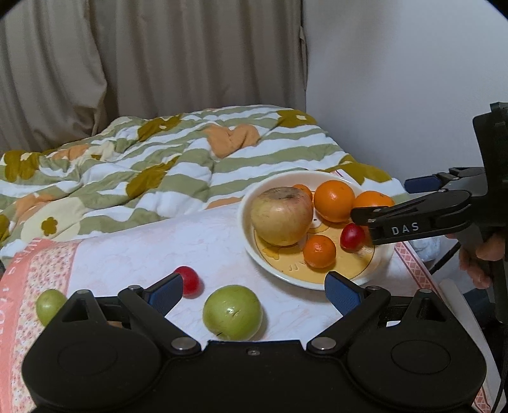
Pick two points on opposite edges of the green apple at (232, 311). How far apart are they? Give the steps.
Real size ~ 5.4 cm
Endpoints: (202, 309), (263, 315)
Apparent size = sqrt((263 - 202)**2 + (315 - 309)**2) = 61 px
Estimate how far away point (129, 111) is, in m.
1.106
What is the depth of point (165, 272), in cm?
26.7
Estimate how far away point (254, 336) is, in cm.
21.3
